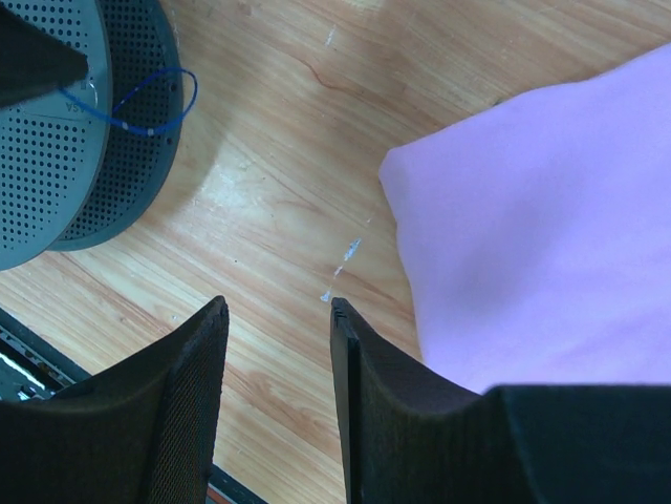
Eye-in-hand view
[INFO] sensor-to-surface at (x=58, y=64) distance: 15.8 cm.
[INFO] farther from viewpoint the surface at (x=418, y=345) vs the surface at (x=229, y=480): The surface at (x=229, y=480).
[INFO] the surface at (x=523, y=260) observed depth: 21.1 cm.
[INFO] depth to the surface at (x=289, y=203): 25.7 cm.
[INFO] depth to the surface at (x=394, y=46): 23.1 cm.
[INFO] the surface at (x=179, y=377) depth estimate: 8.3 cm.
